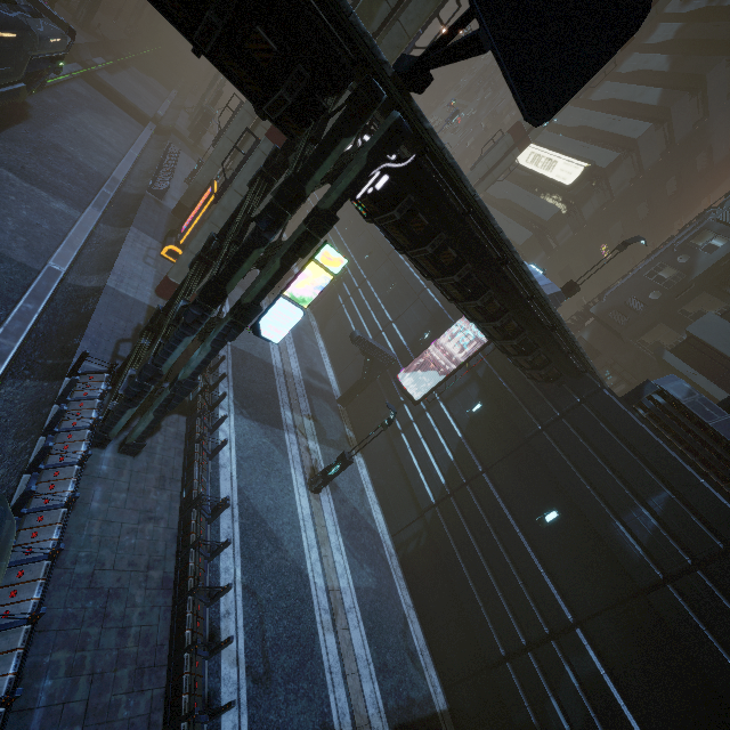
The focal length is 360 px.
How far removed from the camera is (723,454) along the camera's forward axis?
1173cm

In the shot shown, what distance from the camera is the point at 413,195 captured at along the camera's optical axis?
338 inches

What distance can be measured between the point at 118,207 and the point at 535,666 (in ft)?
102

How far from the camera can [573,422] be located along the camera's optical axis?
1470 centimetres

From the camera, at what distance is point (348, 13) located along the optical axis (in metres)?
5.22

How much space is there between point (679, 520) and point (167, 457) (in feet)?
54.8

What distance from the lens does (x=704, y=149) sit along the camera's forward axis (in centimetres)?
3375

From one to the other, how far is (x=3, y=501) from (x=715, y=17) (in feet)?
179

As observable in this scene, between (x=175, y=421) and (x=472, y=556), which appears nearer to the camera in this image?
(x=175, y=421)

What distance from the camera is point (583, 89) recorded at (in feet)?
91.8

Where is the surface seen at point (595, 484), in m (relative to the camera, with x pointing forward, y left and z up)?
(13.33, -8.43, -4.35)

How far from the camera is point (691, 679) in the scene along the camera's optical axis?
33.4ft

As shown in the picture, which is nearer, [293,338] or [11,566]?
[11,566]

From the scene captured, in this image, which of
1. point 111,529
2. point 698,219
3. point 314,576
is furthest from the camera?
point 698,219

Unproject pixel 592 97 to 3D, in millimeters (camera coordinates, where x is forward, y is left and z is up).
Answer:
(36125, -22522, 26473)

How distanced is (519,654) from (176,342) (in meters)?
15.3

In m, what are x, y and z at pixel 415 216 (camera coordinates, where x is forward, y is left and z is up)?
(8.59, -1.20, 3.50)

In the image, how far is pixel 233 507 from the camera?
12930mm

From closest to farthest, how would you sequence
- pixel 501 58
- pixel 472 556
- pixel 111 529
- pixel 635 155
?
pixel 501 58 < pixel 111 529 < pixel 472 556 < pixel 635 155

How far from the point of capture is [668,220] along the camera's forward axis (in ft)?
126

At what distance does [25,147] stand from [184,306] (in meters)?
20.6

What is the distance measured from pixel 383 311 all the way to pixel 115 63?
170 feet

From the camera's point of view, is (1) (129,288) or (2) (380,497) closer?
(1) (129,288)
